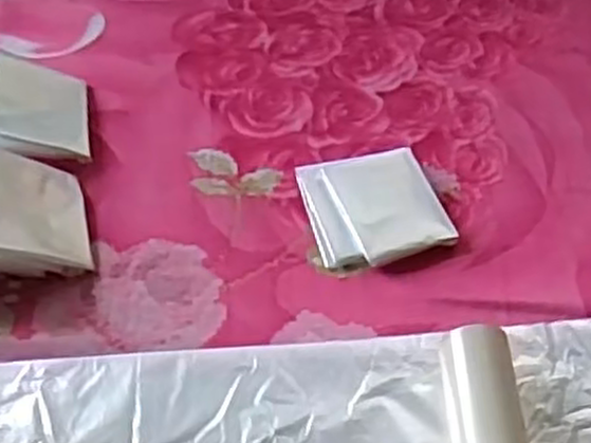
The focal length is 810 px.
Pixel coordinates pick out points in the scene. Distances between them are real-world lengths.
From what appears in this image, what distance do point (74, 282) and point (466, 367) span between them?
0.246 meters

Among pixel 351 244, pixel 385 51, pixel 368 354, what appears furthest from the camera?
pixel 385 51

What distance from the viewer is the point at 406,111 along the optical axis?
0.602m

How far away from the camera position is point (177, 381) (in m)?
0.457

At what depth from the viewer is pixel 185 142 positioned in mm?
588

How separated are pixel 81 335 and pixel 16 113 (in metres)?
0.170

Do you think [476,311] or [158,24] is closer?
[476,311]

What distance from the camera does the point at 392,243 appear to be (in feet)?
1.675

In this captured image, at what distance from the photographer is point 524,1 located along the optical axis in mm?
680

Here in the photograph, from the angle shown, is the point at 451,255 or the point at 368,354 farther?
the point at 451,255

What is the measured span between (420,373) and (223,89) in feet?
0.914

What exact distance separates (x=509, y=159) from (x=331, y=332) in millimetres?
188

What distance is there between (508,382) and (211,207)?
234mm

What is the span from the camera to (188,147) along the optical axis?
23.05 inches

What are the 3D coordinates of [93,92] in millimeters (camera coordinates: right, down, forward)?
(-140, -89, 623)

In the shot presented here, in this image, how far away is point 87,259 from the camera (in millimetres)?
521

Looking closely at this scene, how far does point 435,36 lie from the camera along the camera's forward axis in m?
0.657

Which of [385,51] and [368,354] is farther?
[385,51]

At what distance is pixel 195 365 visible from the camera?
0.463 meters

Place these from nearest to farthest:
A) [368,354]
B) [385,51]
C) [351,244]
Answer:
1. [368,354]
2. [351,244]
3. [385,51]

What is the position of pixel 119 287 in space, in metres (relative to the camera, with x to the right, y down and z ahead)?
(-0.105, 0.041, 0.512)

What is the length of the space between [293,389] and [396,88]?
268 mm

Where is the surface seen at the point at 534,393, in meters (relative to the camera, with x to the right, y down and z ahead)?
(0.133, 0.095, 0.432)
